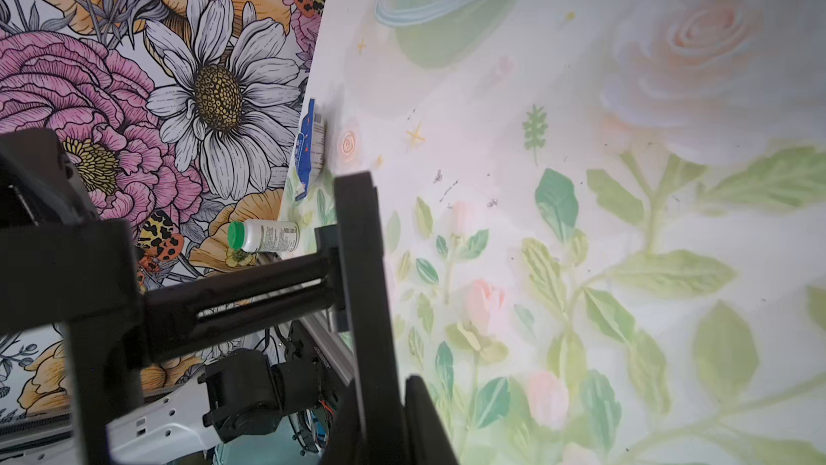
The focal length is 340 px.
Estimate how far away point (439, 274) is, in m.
0.344
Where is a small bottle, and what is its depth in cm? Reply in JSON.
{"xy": [255, 235], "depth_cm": 53.2}
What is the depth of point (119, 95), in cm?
51.0
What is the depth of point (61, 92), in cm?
47.2
